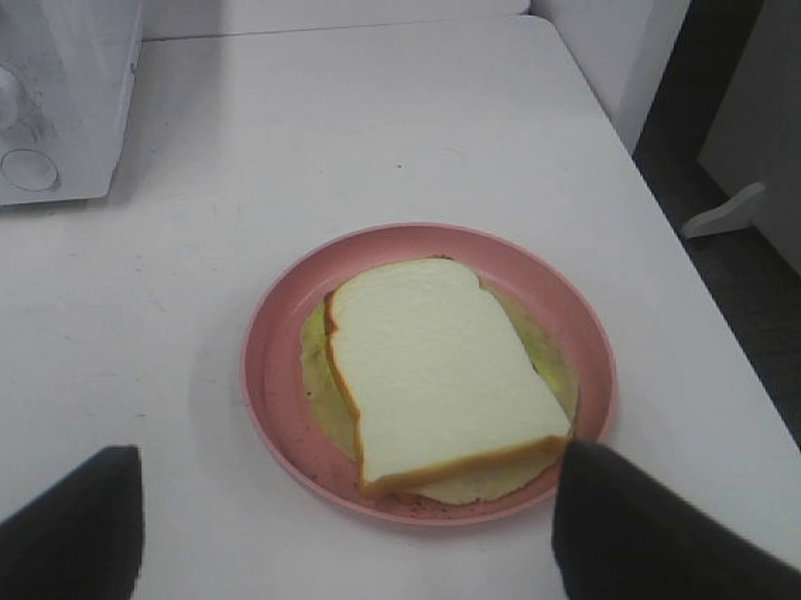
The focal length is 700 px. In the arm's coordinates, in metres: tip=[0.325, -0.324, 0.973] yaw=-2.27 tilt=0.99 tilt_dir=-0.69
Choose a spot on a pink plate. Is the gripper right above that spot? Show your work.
Pink plate: pixel (513, 271)
Spot straight below the gripper: below the picture
Gap right in the picture ≈ 0.110 m
Gap up in the picture ≈ 0.243 m
Picture right, in the arm's axes = (cos(yaw), sin(yaw)) = (cos(-2.27), sin(-2.27)) = (-0.644, -0.765)
Picture up, in the arm's axes = (-sin(yaw), cos(yaw)) = (0.765, -0.644)
Move = gap right × picture right + gap up × picture up = 0.110 × (-0.644, -0.765) + 0.243 × (0.765, -0.644) = (0.115, -0.241) m
Target = tip + move = (0.325, -0.324) + (0.115, -0.241) = (0.440, -0.565) m
Length of the move = √(0.115² + (-0.241)²) = 0.267 m
Lined up (within 0.02 m)? 0.267 ≥ 0.02, so no
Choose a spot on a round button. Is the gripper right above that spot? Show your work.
Round button: pixel (30, 170)
Spot straight below the gripper: below the picture
Gap right in the picture ≈ -0.214 m
Gap up in the picture ≈ 0.319 m
Picture right, in the arm's axes = (cos(yaw), sin(yaw)) = (cos(-2.27), sin(-2.27)) = (-0.644, -0.765)
Picture up, in the arm's axes = (-sin(yaw), cos(yaw)) = (0.765, -0.644)
Move = gap right × picture right + gap up × picture up = -0.214 × (-0.644, -0.765) + 0.319 × (0.765, -0.644) = (0.382, -0.042) m
Target = tip + move = (0.325, -0.324) + (0.382, -0.042) = (0.707, -0.366) m
Length of the move = √(0.382² + (-0.042)²) = 0.384 m
Lined up (within 0.02 m)? 0.384 ≥ 0.02, so no
